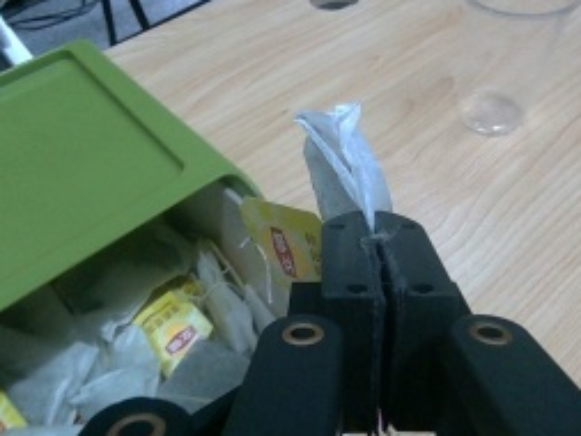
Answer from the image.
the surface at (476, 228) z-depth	12 inches.
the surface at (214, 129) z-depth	15 inches.
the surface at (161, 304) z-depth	9 inches.
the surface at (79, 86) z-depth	8 inches.
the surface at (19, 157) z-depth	7 inches.
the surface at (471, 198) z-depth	12 inches.
